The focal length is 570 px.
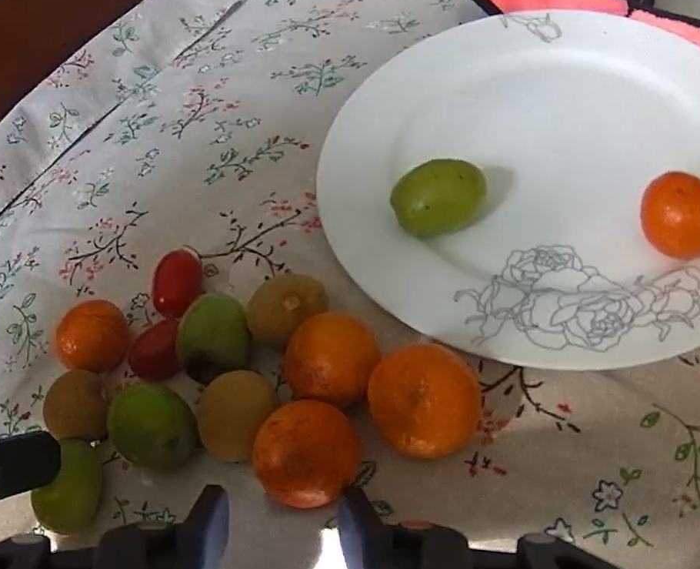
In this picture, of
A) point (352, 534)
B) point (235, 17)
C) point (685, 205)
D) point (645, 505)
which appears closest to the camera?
point (352, 534)

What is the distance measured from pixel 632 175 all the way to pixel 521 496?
0.438 feet

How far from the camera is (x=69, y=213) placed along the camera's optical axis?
1.001 feet

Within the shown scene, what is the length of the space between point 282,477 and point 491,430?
0.214 ft

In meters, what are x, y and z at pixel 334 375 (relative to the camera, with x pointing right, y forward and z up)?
(-0.005, 0.168, -0.027)

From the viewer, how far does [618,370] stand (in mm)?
167

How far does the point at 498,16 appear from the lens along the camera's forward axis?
10.79 inches

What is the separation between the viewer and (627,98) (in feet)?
0.757

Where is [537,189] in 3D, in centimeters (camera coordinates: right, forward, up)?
(7.4, 21.7, 3.9)

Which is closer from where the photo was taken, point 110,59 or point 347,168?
point 347,168

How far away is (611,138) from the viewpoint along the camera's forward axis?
0.726ft

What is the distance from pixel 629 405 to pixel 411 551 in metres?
0.102

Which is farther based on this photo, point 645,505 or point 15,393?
point 15,393

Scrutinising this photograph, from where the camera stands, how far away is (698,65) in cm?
21.6

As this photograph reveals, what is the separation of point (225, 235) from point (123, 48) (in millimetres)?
251

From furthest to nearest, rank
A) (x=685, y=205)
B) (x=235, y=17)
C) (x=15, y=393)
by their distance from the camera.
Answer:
1. (x=235, y=17)
2. (x=15, y=393)
3. (x=685, y=205)

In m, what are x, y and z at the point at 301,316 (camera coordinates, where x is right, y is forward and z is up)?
(-0.016, 0.190, -0.011)

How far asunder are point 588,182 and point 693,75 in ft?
0.282

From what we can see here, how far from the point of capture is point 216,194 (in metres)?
0.273

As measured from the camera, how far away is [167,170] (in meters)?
0.301

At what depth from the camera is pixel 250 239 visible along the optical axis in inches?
9.59

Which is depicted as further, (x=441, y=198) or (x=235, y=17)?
(x=235, y=17)

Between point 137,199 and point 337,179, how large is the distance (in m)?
0.118
